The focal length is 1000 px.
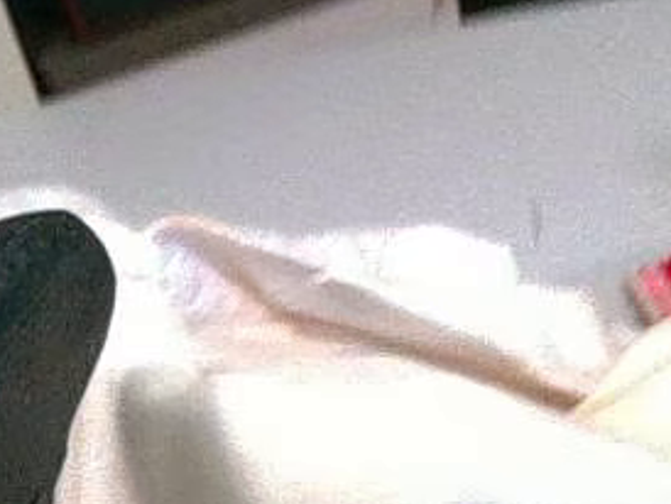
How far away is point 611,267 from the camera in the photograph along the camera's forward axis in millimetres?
380

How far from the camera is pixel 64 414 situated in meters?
0.091

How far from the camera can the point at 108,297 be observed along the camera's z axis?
10.7 cm

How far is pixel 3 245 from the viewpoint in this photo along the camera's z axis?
0.086m

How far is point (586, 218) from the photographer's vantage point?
0.414m

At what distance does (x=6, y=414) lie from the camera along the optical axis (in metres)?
0.076

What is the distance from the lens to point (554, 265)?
0.390m

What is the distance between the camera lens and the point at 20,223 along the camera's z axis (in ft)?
0.300
